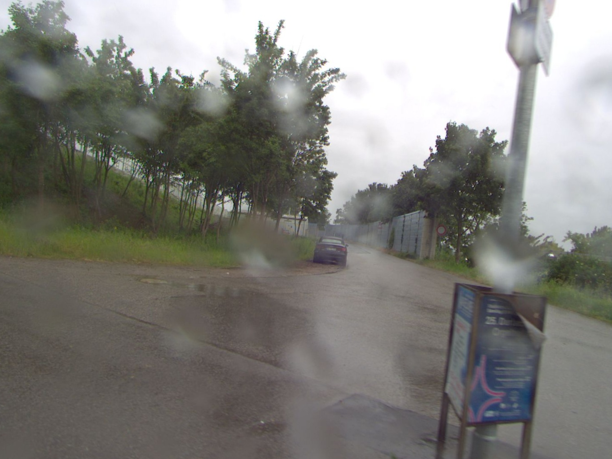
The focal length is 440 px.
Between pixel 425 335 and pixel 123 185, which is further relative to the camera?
pixel 123 185

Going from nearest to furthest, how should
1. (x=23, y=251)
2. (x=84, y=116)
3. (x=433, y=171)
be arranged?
1. (x=23, y=251)
2. (x=84, y=116)
3. (x=433, y=171)

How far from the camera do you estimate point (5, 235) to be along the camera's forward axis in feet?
43.3

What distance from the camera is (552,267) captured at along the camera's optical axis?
30070 mm

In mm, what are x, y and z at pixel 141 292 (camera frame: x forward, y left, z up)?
(8799, 3196, -1193)

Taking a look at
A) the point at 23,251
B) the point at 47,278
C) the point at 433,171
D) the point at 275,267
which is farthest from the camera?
the point at 433,171

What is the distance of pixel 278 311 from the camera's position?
27.8 ft

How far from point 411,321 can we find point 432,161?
27969mm

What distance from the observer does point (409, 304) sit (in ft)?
37.3

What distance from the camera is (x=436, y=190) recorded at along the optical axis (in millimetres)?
30868

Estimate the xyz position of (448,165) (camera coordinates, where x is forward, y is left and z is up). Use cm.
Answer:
(3073, -1005, 430)

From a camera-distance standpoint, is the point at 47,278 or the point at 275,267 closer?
the point at 47,278

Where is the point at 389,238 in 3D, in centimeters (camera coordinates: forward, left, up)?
(5659, -1080, -115)

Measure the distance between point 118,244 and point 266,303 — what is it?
715cm

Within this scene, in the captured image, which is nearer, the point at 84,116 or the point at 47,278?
the point at 47,278

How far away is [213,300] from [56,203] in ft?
88.1

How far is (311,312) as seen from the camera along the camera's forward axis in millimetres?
8683

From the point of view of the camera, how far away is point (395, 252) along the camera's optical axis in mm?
47120

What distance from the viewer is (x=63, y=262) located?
11868mm

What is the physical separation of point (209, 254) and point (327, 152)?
55.7 feet

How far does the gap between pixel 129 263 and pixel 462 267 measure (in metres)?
21.4

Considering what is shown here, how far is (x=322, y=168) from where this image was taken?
1190 inches

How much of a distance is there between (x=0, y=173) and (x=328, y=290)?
27.7 metres
